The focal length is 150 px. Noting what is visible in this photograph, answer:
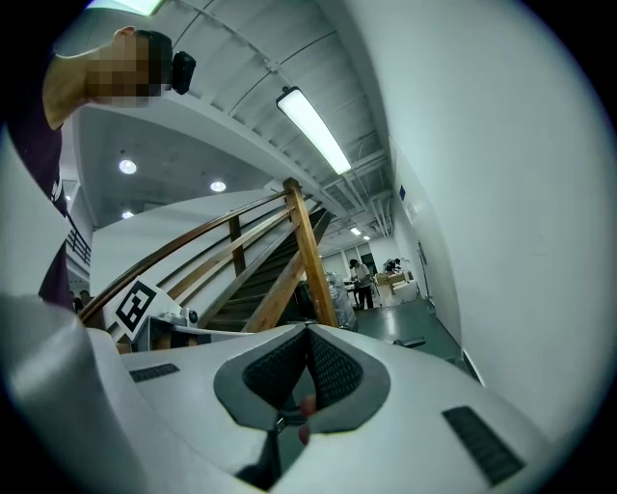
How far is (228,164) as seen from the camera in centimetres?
179.0

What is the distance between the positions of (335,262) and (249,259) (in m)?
3.66

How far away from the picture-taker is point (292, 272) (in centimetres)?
141.3

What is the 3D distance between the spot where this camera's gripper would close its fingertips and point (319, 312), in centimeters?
150.5

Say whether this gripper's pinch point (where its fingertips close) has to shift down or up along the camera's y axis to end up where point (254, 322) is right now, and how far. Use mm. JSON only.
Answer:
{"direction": "down", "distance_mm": 431}

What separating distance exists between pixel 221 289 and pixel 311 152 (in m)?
2.35

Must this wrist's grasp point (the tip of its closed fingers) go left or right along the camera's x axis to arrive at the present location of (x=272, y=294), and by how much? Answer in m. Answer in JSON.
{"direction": "left", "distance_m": 0.281}

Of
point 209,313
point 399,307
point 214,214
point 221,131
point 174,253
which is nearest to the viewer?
point 209,313

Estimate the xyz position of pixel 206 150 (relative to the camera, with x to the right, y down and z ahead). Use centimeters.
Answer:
(-129.5, -128.6, 140.6)

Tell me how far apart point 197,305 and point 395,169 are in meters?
3.12

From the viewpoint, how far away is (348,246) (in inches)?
211.24

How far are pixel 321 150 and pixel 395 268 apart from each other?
5.65 meters

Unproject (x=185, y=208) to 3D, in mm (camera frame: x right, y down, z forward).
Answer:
(-1945, -668, 1852)

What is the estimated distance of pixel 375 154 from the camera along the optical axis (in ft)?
5.26

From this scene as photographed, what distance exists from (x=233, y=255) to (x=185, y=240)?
73.29 inches

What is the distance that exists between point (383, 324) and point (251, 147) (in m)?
3.11

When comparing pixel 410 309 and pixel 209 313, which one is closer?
pixel 209 313

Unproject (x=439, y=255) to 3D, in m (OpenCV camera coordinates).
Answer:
(1.240, 0.039, 1.110)

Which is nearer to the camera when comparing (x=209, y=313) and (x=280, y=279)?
(x=209, y=313)

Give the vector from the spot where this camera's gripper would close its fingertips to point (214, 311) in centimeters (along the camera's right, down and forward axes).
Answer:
(-48.0, 25.8, 54.0)

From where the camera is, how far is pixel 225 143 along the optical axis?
3.421 feet

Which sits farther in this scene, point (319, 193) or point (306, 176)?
point (319, 193)

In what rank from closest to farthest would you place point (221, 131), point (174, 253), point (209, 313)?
point (209, 313)
point (221, 131)
point (174, 253)

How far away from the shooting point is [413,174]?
41.71 inches

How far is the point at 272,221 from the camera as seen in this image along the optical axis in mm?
1242

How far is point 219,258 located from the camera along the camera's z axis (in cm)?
74.3

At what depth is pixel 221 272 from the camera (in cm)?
206.5
